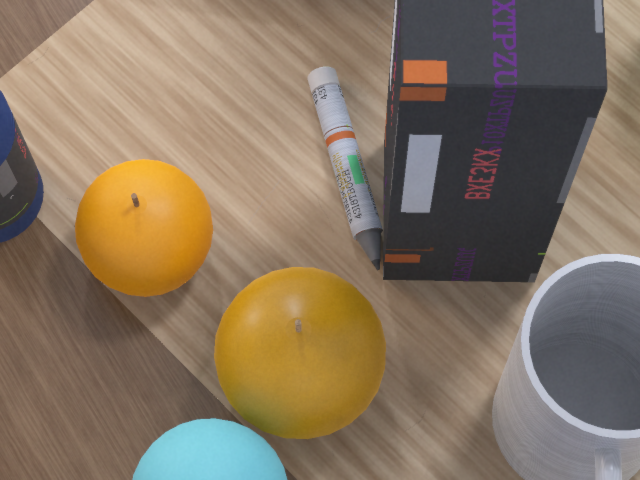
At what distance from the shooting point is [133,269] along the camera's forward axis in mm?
669

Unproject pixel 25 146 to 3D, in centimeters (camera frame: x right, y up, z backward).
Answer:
(-13.1, 4.2, -68.9)

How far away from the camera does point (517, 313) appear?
0.708 m

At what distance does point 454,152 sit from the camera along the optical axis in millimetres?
575

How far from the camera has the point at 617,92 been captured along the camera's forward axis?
0.747 meters

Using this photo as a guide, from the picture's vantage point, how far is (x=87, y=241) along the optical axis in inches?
26.53

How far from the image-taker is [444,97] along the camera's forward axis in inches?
20.93

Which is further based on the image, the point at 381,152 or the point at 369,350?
the point at 381,152

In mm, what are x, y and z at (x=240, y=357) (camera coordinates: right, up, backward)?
(-33, -49, -640)

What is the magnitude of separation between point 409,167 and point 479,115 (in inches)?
2.07

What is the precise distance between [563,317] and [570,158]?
0.337ft

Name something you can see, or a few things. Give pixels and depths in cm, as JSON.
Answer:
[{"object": "box", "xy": [485, 132], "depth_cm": 55.8}]

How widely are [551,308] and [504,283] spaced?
8.0 cm

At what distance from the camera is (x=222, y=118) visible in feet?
2.439

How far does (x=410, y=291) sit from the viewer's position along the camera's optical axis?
28.04 inches

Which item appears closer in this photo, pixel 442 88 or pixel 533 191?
pixel 442 88

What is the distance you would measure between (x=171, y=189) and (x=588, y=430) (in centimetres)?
21.4

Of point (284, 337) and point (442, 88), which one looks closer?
point (442, 88)
